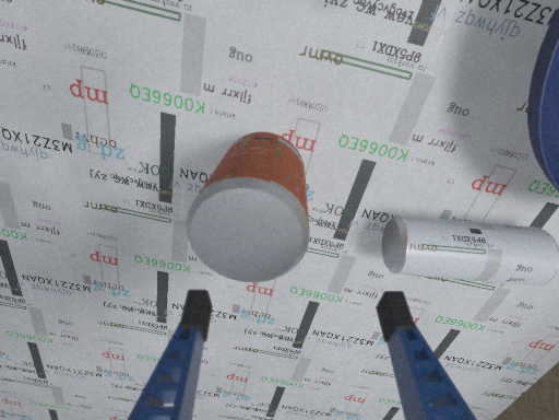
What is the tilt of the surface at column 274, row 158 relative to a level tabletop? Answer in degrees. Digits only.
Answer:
90
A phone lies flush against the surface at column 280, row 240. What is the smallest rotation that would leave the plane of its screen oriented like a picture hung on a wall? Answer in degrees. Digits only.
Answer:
90
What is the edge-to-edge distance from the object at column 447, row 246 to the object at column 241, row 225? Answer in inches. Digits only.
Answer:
3.4
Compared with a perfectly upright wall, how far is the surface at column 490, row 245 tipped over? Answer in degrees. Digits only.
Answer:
44
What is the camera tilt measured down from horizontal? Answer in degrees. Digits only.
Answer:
61
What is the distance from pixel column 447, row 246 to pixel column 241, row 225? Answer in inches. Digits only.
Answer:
7.0
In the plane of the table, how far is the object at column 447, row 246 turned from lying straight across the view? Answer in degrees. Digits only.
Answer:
4
